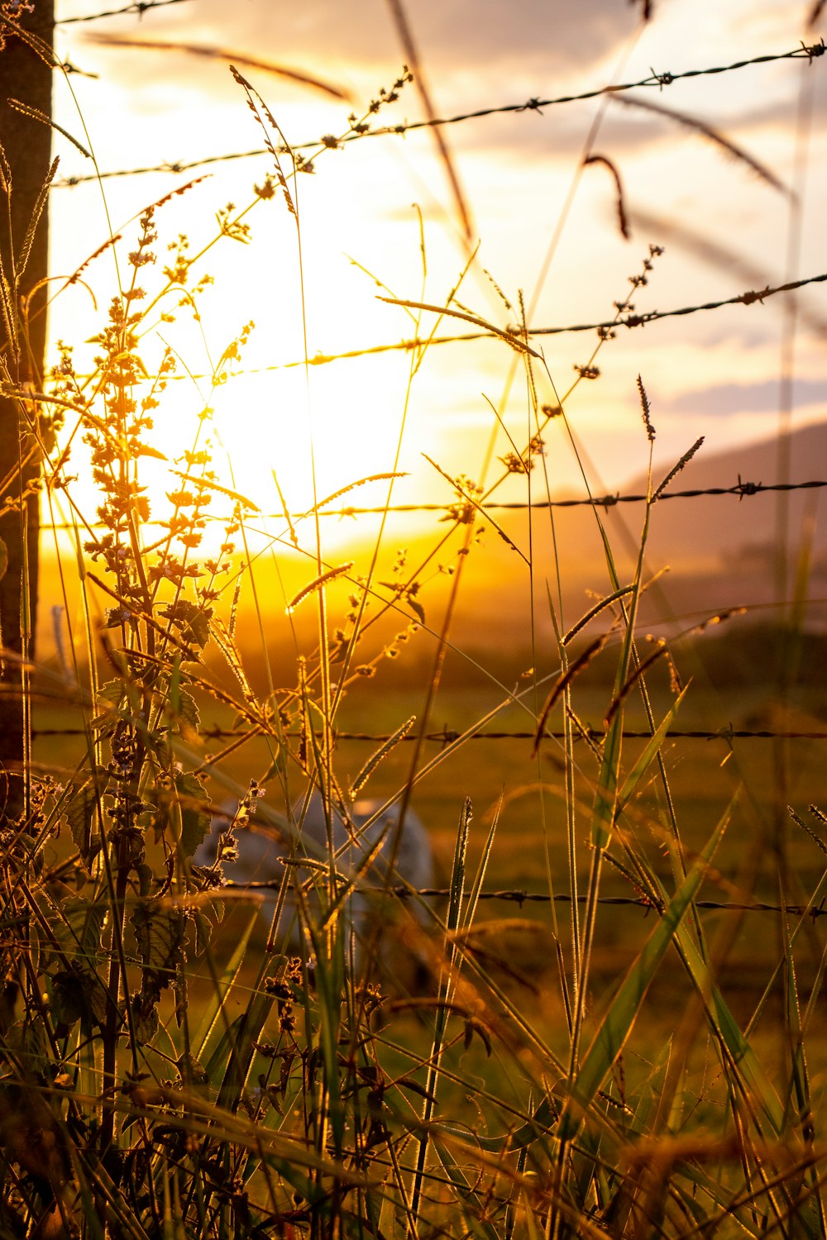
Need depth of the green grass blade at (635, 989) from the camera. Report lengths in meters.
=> Approximately 1.28 meters.
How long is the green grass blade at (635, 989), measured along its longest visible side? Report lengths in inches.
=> I'd put the green grass blade at (635, 989) at 11 inches.
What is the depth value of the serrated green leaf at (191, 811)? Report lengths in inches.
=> 63 inches or so.
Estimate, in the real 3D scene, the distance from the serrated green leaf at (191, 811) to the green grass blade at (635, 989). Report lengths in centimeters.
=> Close to 50 centimeters.
